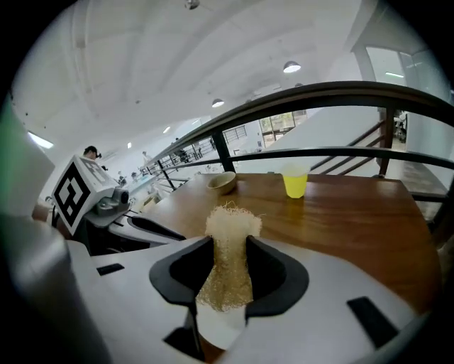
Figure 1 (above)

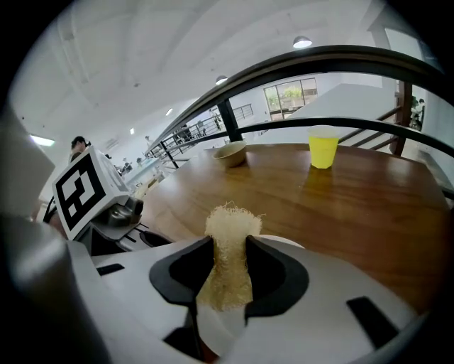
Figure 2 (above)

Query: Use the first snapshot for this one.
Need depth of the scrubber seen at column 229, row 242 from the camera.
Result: Roughly 0.095 m
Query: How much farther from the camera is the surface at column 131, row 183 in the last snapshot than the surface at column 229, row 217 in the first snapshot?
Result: 1.208 m
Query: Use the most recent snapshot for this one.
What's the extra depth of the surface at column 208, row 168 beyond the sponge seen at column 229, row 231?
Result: Roughly 0.312 m
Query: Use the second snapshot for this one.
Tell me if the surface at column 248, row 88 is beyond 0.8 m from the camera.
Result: No
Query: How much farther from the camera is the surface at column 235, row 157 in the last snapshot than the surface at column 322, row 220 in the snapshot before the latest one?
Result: 0.132 m
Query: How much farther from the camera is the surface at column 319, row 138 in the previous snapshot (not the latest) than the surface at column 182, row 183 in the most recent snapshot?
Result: 0.867 m
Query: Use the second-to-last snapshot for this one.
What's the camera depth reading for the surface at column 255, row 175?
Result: Roughly 0.455 m
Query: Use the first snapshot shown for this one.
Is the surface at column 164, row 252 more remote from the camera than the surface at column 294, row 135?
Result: No
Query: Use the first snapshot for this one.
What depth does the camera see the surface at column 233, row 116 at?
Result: Roughly 0.442 m
